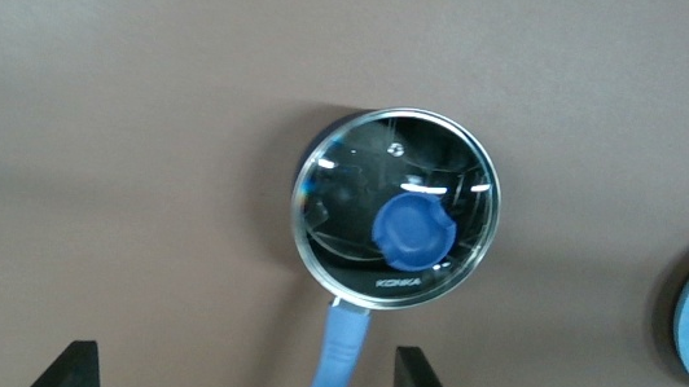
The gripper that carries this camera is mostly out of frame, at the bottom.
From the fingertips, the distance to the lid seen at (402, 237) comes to 0.226 m.
